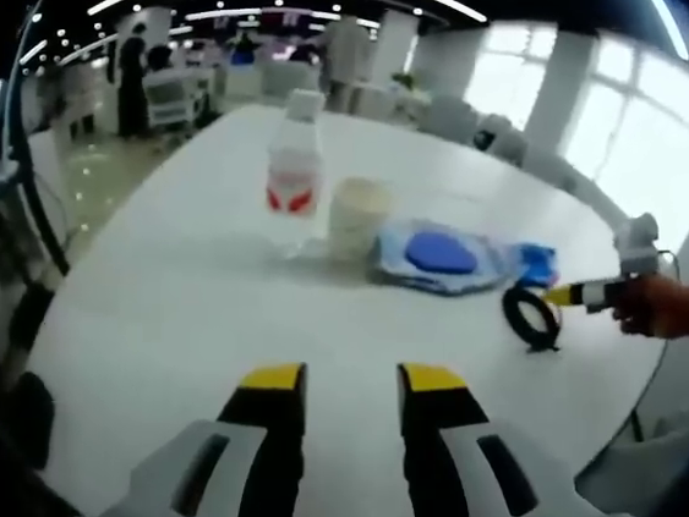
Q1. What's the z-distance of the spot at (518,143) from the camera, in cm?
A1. about 181.5 centimeters

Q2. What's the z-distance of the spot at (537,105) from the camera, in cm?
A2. about 201.9 centimeters

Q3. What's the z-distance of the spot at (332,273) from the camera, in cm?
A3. about 28.2 centimeters

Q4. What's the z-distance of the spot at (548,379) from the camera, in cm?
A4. about 21.7 centimeters

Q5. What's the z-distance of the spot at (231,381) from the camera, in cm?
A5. about 17.2 centimeters

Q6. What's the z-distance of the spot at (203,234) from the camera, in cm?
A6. about 28.4 centimeters

